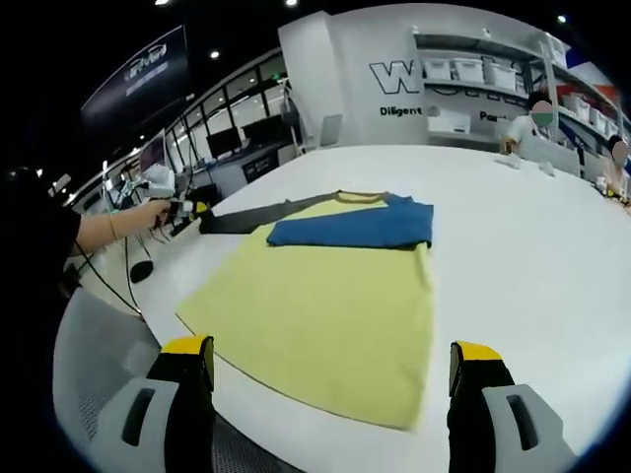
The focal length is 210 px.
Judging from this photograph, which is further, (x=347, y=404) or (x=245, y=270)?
(x=245, y=270)

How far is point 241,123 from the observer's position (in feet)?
11.347

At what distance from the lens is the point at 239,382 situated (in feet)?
0.573

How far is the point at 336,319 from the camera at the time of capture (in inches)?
8.88

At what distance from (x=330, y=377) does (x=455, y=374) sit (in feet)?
0.432

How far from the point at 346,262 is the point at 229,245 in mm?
268

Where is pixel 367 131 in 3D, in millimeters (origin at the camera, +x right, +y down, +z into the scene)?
(527, -1520, 2406)

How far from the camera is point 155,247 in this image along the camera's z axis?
21.03 inches

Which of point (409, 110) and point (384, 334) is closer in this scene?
point (384, 334)

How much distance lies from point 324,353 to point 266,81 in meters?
4.191

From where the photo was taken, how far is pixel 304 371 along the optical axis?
18.0 centimetres

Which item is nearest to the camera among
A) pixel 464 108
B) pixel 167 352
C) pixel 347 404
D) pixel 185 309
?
pixel 167 352

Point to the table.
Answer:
(513, 246)

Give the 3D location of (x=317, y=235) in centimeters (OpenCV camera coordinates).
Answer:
(-1.6, -2.1, 36.7)

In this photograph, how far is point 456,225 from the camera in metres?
0.321

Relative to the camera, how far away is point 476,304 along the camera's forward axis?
192 millimetres

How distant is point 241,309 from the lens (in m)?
0.261

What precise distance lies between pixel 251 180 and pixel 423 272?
90.37 inches
